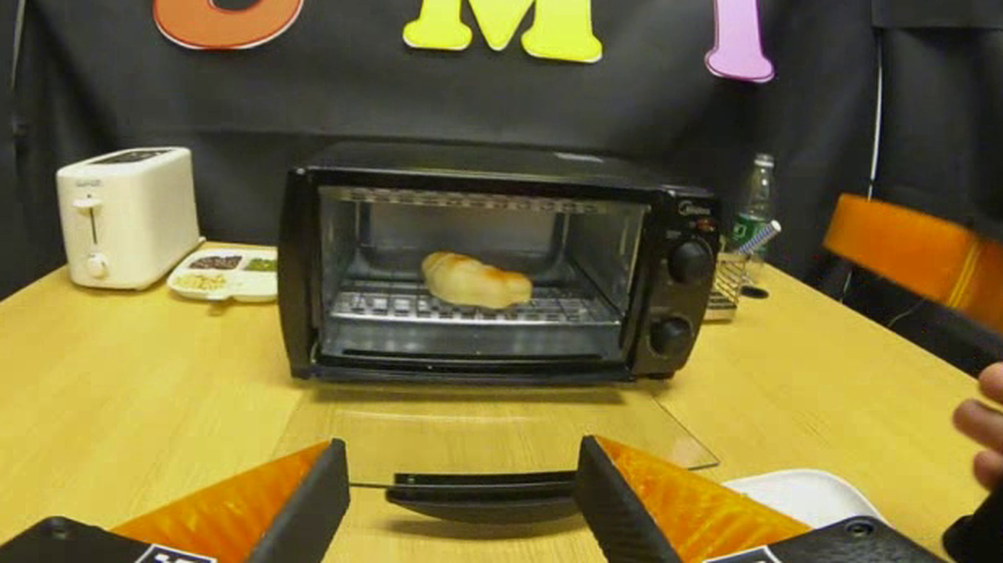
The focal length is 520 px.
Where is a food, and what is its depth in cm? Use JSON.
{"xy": [469, 283], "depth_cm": 40.6}
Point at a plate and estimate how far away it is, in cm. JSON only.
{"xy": [224, 275], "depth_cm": 55.8}
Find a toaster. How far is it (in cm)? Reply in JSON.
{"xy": [124, 193], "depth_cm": 46.9}
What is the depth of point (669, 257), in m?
0.369
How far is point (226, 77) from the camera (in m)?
0.726
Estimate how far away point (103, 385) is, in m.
0.316
